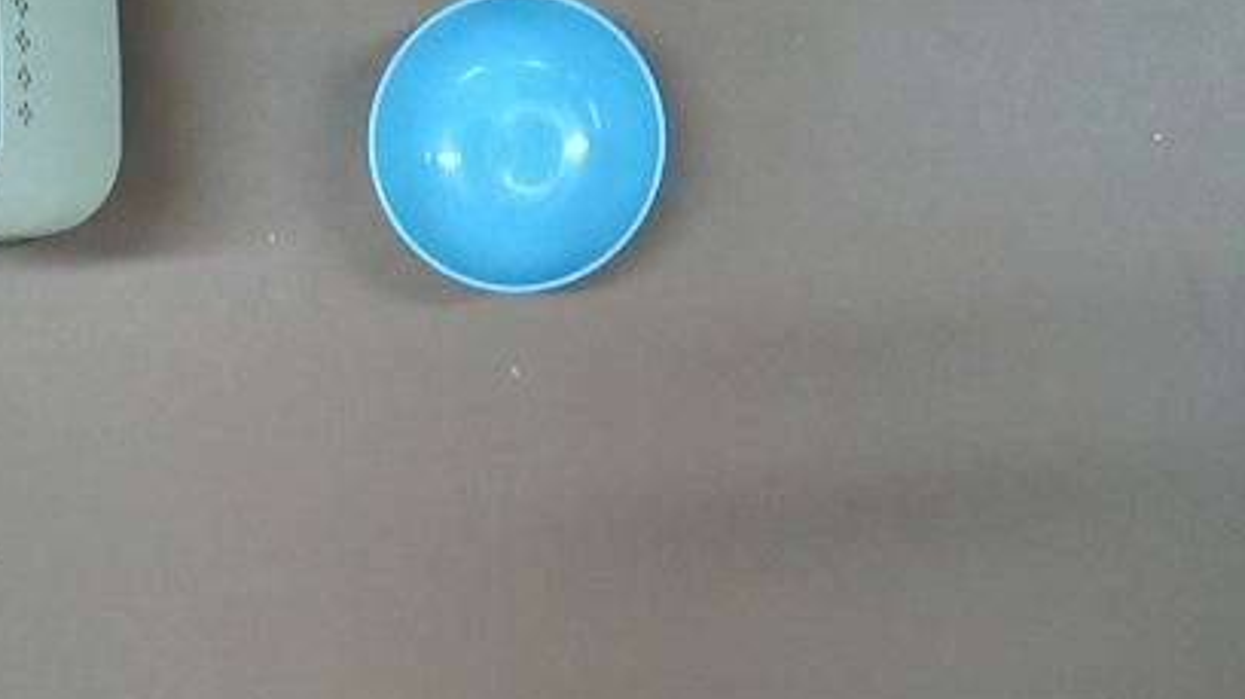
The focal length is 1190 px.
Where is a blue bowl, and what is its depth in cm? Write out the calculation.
Pixel: (517, 108)
Edges: (370, 140), (663, 140)
Span in the image = 663 − 370 = 293 px
True span ≈ 13.6 cm
Depth = focal length × true span / span in the image = 1190 × 13.6 / 293 = 55.2 cm
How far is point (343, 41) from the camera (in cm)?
58.2
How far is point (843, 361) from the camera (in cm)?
60.7
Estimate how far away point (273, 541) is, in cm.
62.3
